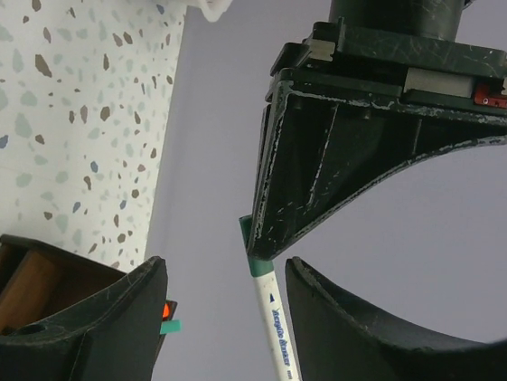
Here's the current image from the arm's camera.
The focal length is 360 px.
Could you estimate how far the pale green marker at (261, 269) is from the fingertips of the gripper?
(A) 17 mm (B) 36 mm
B
